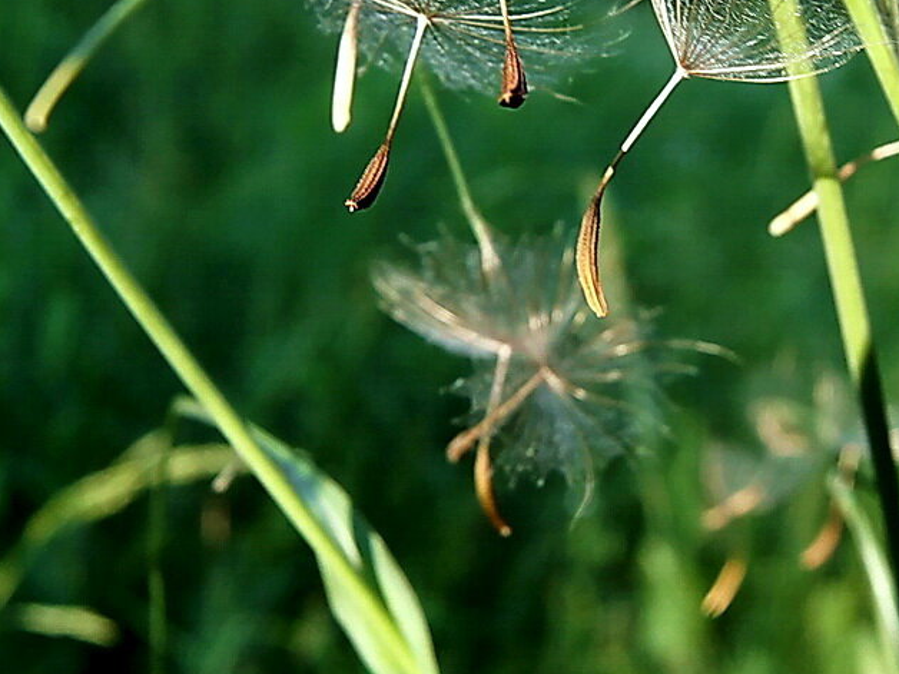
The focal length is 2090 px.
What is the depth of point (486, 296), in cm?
21.9
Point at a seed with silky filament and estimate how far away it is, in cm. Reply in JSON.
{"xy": [706, 17], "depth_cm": 16.6}
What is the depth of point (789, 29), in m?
0.161
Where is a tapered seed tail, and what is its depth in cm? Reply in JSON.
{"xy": [591, 254], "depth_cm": 16.2}
